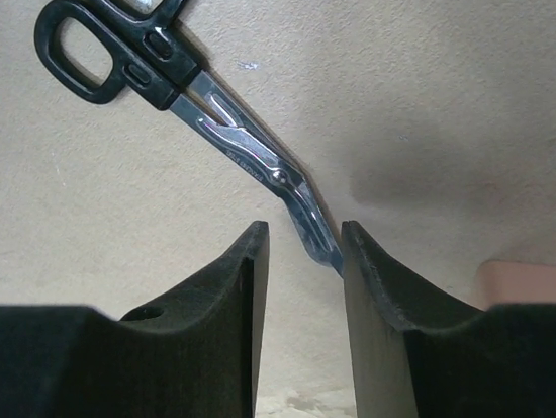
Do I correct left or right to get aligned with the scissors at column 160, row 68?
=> left
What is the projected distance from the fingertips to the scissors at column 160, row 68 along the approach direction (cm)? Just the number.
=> 3.4
